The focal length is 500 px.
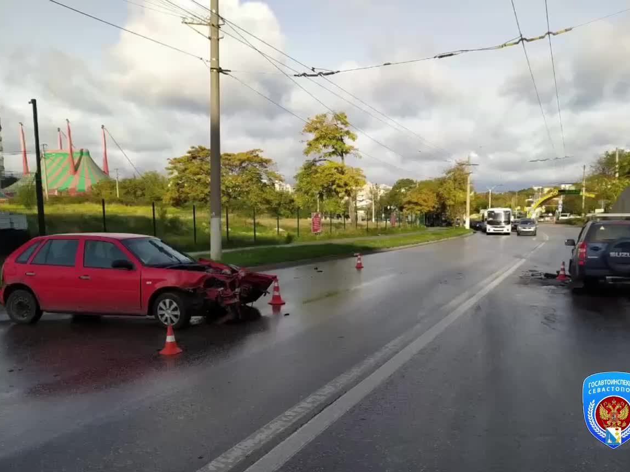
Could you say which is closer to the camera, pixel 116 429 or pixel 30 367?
pixel 116 429

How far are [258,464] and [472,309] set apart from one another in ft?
22.7

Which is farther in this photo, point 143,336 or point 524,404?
point 143,336

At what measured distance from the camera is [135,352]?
6786 millimetres

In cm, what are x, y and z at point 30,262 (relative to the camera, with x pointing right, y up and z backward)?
(-485, -45, -859)

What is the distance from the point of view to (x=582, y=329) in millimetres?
7849

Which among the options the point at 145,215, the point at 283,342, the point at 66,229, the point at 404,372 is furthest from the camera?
the point at 145,215

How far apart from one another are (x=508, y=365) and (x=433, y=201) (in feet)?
228

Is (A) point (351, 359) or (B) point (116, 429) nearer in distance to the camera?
(B) point (116, 429)

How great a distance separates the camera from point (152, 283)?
7.96m

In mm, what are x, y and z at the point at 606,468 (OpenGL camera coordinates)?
(2046, -1636, -3490)

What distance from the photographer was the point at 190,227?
3246cm

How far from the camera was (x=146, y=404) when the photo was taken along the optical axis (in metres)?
4.85

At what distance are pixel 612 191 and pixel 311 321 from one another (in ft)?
220

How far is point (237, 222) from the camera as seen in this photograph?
1553 inches

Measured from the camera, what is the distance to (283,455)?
146 inches

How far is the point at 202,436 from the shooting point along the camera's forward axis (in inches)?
160

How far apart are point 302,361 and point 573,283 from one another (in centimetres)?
915

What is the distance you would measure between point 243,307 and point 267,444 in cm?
596

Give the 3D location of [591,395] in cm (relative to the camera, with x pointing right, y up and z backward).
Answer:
(153, -88, -276)

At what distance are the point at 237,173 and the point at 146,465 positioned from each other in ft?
189

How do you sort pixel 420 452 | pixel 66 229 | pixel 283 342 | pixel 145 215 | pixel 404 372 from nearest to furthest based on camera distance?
1. pixel 420 452
2. pixel 404 372
3. pixel 283 342
4. pixel 66 229
5. pixel 145 215

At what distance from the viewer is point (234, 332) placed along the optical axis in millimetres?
7919
